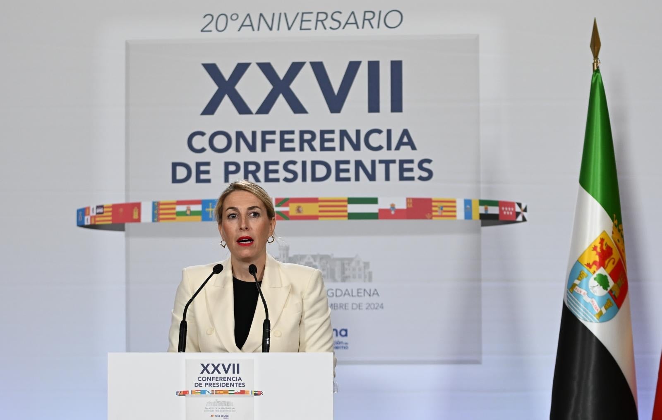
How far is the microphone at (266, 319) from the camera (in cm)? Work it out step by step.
Opposite edges: (254, 264), (269, 352)
Real size across the view ≈ 23.0 cm
Size in the image = √((269 − 254)² + (352 − 264)²) = 89 px
Focal length ≈ 3210 px
Distance from the camera = focal length × real size / size in the image = 3210 × 23.0 / 89 = 829.6 cm
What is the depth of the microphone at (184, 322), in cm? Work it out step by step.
Opposite edges: (218, 263), (177, 351)
Real size across the view ≈ 25.0 cm
Size in the image = √((218 − 177)² + (351 − 263)²) = 97 px
Distance from the camera = focal length × real size / size in the image = 3210 × 25.0 / 97 = 827.3 cm
